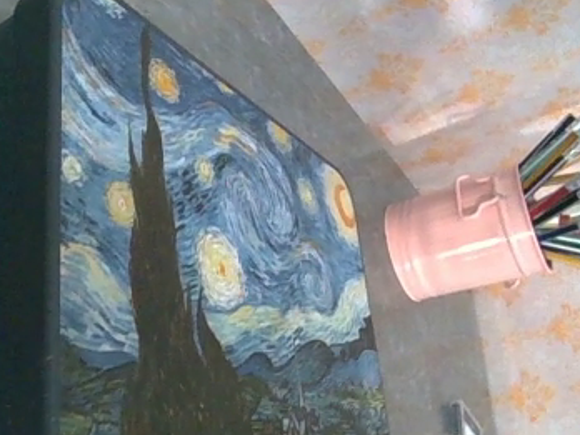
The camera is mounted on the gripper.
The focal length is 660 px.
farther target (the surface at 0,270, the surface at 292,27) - The surface at 292,27.
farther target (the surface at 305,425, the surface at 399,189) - The surface at 399,189.
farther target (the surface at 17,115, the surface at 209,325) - The surface at 209,325.
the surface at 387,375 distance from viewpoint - 48.3 cm.
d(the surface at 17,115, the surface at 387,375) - 38.8 cm.
